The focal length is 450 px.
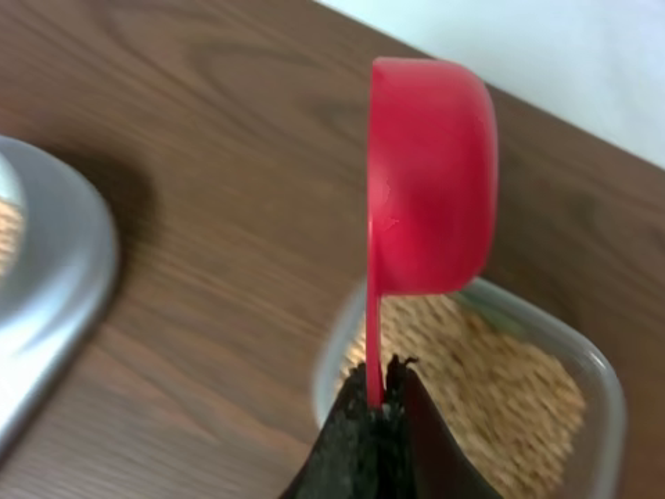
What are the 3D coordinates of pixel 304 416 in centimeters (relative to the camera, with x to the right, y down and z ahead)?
(-1.7, 10.4, 28.3)

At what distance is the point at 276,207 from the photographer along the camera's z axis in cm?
33.0

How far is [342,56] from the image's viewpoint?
387 millimetres

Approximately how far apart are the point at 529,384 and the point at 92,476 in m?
0.256

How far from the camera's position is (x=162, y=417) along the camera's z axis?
275 mm

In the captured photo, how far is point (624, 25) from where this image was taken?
305 millimetres

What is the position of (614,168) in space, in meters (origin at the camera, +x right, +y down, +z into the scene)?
(0.254, -0.073, 0.383)

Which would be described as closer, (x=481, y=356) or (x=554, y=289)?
(x=481, y=356)

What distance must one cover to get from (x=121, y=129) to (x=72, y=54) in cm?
7.7

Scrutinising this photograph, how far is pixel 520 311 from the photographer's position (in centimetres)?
24.8

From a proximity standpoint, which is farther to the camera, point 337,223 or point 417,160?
point 337,223

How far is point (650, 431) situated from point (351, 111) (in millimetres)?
330

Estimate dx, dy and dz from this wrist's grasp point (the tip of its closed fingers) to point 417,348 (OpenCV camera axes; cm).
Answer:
(4.0, 2.1, 15.4)

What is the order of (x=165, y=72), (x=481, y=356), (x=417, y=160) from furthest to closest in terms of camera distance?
(x=165, y=72)
(x=481, y=356)
(x=417, y=160)

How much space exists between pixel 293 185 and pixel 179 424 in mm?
176

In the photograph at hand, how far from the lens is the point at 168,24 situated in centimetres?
37.5

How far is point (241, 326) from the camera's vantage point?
298mm

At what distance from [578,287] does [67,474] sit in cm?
36.0

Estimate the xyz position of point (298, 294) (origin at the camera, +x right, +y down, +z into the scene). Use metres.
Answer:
(-0.022, 0.031, 0.310)

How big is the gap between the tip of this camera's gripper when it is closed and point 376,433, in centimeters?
2.3

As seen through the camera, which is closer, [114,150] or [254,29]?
[114,150]

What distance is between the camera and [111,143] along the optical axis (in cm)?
33.2

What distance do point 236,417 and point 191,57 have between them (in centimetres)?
27.6

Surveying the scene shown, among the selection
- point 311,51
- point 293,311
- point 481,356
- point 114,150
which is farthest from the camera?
point 311,51

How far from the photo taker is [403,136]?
0.097 m

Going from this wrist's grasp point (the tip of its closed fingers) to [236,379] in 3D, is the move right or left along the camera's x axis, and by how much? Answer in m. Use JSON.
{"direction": "left", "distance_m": 0.067}

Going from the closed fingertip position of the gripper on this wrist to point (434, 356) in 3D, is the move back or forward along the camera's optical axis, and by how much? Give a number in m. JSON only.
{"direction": "forward", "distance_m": 0.156}
